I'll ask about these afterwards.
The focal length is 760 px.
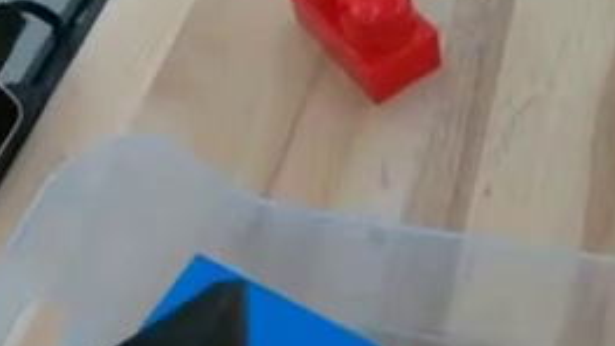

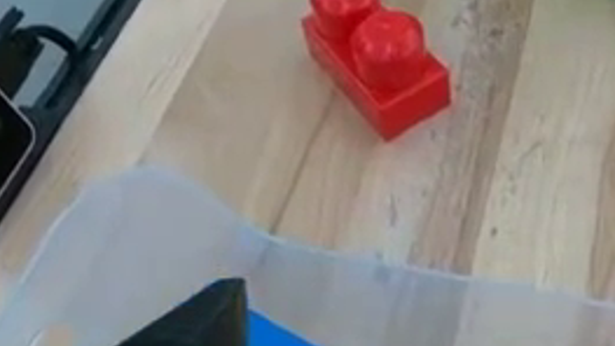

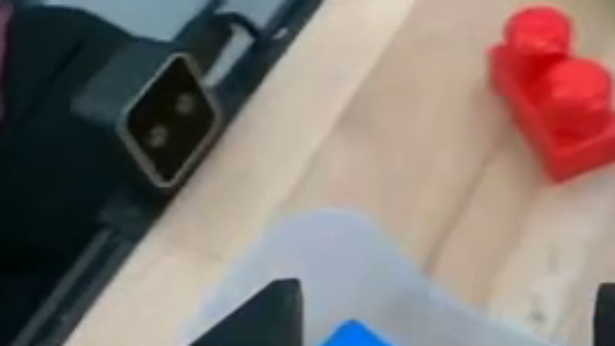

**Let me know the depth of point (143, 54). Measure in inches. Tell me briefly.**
About 11.7 inches from the camera.

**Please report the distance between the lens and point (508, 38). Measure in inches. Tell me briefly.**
11.3 inches.

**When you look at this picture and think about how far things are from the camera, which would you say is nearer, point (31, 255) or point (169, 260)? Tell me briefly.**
point (169, 260)

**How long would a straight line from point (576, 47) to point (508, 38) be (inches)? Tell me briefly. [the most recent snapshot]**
Approximately 2.0 inches.

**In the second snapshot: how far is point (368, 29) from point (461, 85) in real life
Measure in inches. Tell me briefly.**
About 1.9 inches.

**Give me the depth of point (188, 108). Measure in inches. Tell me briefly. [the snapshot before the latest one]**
Looks like 12.7 inches.

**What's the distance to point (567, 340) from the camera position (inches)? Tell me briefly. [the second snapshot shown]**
It's roughly 8.9 inches from the lens.

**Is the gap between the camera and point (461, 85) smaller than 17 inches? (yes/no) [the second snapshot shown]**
yes

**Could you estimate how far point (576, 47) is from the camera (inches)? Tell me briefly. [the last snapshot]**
Close to 12.6 inches.

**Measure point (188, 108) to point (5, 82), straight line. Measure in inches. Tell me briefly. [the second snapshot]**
Straight line: 2.8 inches.

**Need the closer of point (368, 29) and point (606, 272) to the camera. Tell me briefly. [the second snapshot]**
It's point (606, 272).

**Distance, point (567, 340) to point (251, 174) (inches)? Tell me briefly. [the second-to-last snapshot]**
Looks like 5.2 inches.

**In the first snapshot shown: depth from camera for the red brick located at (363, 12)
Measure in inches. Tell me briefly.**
It's about 10.4 inches away.

